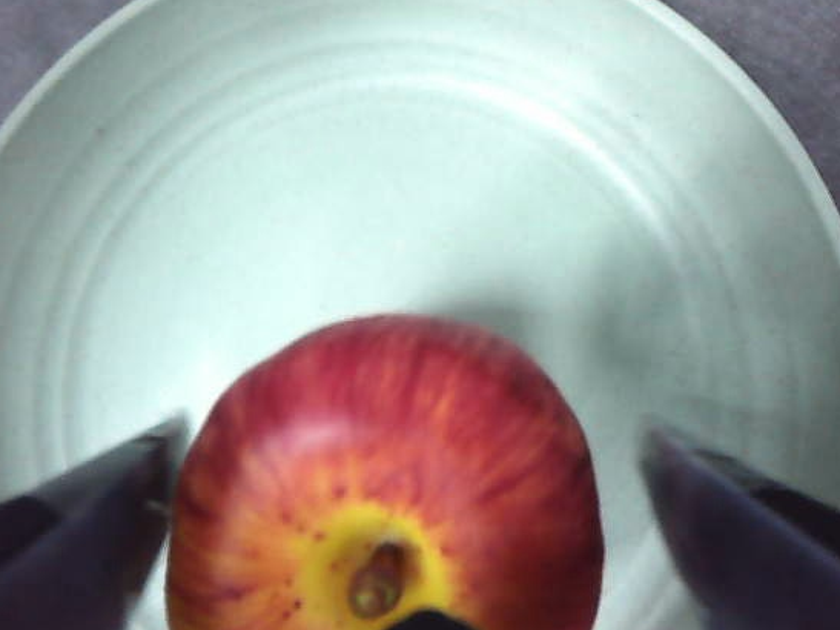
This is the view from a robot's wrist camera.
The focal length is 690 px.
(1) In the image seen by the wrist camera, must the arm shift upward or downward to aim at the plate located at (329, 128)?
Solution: Up.
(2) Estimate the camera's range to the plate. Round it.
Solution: Roughly 17 cm.
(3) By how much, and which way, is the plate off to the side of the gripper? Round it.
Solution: Left: 2 cm.
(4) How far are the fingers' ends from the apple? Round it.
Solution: Roughly 4 cm.
